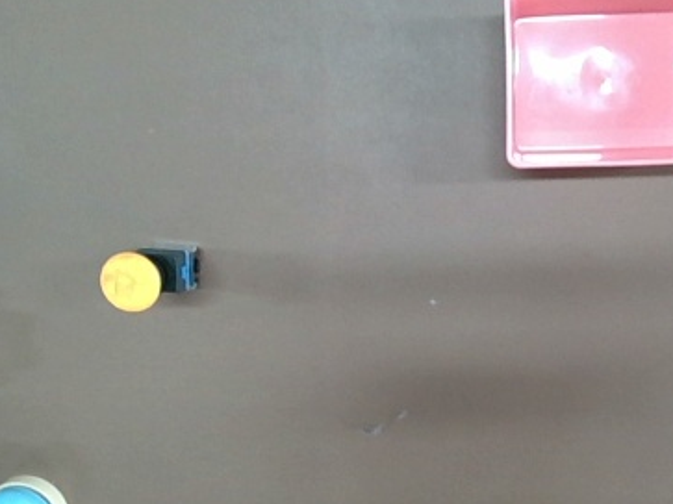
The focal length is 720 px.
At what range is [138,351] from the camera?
1.886 feet

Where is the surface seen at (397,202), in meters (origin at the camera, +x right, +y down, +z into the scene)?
(0.045, -0.035, 0.522)

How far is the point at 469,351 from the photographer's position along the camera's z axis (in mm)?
528

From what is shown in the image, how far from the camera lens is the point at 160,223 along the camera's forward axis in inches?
21.92

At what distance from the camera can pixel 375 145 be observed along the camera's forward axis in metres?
0.52

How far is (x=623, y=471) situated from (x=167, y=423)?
14.11 inches

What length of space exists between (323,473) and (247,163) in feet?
0.80

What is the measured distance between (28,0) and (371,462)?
0.42m

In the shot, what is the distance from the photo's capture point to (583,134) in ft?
1.61

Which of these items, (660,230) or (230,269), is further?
(230,269)

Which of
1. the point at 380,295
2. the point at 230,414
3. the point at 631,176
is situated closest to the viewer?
the point at 631,176

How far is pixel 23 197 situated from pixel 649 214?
0.46 metres

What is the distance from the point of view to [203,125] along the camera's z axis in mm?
541

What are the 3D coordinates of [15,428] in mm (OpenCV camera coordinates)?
(-254, 143, 603)

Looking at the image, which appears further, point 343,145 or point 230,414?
point 230,414

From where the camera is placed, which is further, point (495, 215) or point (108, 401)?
point (108, 401)

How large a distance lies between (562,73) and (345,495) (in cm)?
35.8

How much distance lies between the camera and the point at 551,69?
19.25 inches

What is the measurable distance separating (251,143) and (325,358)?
6.58 inches

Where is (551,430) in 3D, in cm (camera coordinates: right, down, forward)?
(16.4, 13.7, 52.4)

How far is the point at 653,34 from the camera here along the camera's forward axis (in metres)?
0.47

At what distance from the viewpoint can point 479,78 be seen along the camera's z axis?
500 mm

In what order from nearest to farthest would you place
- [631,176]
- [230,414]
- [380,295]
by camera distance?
[631,176] → [380,295] → [230,414]
